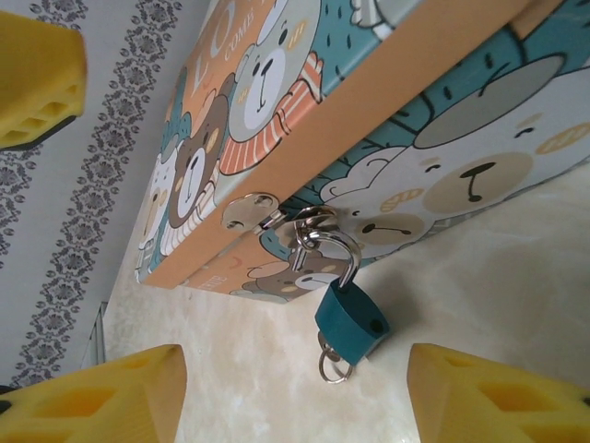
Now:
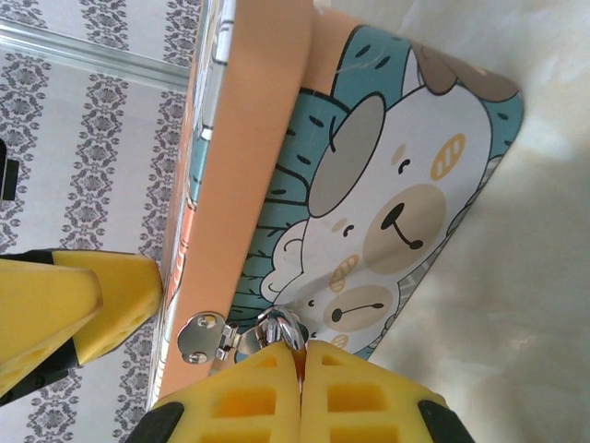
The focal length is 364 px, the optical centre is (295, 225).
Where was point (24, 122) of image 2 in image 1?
out of view
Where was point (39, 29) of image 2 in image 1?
out of view
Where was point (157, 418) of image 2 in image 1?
on the gripper
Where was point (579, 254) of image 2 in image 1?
out of view
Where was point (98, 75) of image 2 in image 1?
out of view
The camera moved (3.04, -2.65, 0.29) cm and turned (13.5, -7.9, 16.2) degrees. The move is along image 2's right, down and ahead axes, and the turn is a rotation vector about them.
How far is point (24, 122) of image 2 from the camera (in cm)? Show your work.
In image 1: out of view, so can't triangulate
Depth by eye ≈ 65.2 cm
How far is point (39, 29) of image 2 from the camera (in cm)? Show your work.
In image 1: out of view, so can't triangulate
Depth by eye ≈ 65.1 cm
